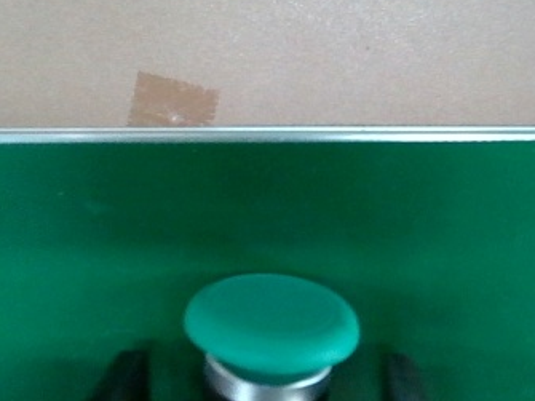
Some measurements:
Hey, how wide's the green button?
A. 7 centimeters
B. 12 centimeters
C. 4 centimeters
C

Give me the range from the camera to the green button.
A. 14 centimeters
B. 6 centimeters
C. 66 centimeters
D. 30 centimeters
A

